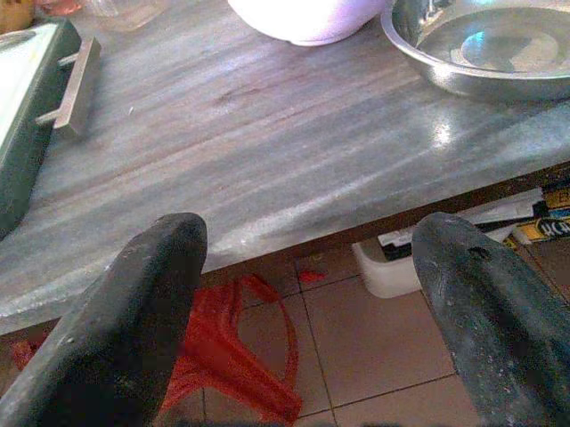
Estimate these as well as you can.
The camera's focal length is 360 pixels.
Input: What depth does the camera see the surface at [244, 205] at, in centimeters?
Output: about 17.3 centimeters
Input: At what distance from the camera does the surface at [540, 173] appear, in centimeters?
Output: about 16.5 centimeters
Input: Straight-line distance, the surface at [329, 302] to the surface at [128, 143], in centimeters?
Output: about 71.4 centimeters
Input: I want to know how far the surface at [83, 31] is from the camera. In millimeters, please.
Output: about 366 millimeters
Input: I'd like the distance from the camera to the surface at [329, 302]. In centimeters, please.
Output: about 85.9 centimeters
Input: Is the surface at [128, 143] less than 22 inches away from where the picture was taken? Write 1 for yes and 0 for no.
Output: 1
